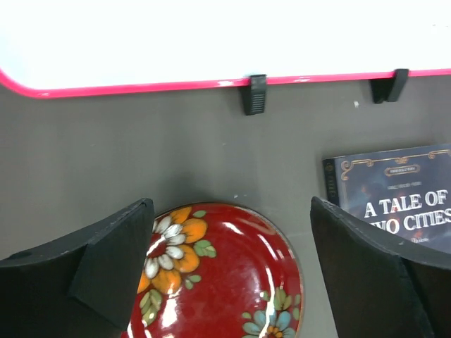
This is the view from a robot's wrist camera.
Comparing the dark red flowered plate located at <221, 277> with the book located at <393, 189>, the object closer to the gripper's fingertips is the dark red flowered plate.
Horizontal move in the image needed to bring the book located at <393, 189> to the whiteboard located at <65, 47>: left.
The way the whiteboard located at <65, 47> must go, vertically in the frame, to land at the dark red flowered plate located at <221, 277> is down.
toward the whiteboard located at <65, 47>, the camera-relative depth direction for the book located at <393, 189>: closer
